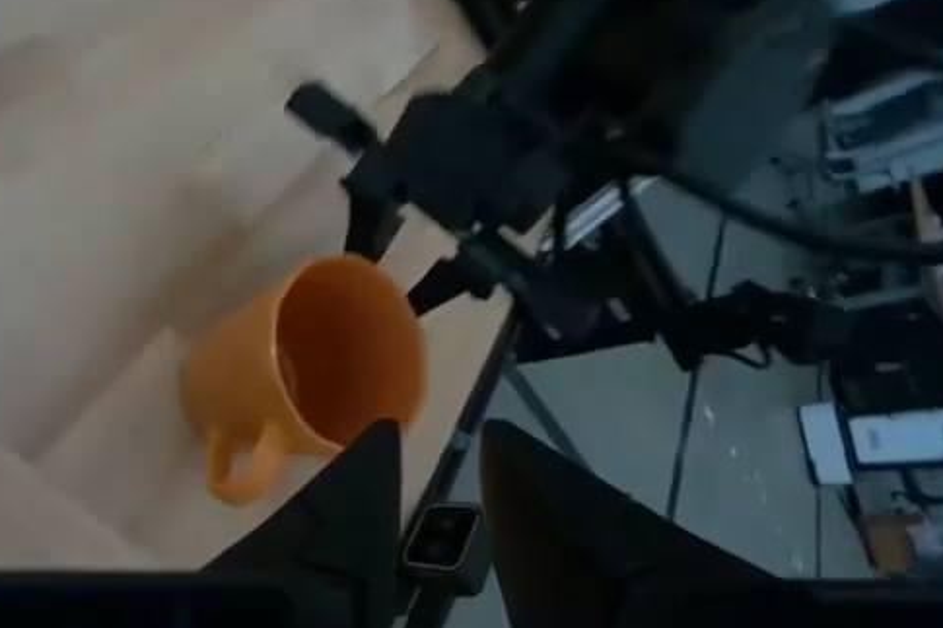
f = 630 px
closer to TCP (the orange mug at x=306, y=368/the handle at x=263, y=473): the handle
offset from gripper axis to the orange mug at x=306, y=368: left by 5.4 cm / down by 7.9 cm
